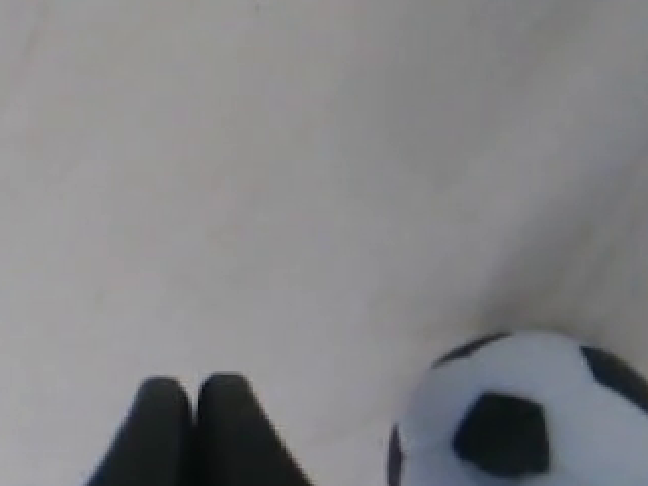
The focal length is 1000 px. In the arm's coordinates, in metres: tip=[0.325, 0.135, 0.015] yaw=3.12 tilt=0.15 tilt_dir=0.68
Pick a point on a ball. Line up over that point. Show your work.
Ball: at (543, 482)
Spot straight below the gripper: (215, 342)
Offset right in the image ≈ 0.037 m
Offset up in the image ≈ 0.008 m (measured parallel to the ground, though from here the point appears below the landing spot)
Image right, in the arm's axes = (cos(yaw), sin(yaw)) = (cos(3.12), sin(3.12)) = (-1.000, 0.022)
Image up, in the arm's axes = (-sin(yaw), cos(yaw)) = (-0.022, -1.000)
Move = offset right · image right + offset up · image up = 0.037 · (-1.000, 0.022) + 0.008 · (-0.022, -1.000) = (-0.037, -0.007) m
New position = tip + move = (0.325, 0.135) + (-0.037, -0.007) = (0.288, 0.128) m
Distance to move = √((-0.037)² + (-0.007)²) = 0.038 m
Lined up before the move (within 0.02 m)? 0.038 ≥ 0.02, so no
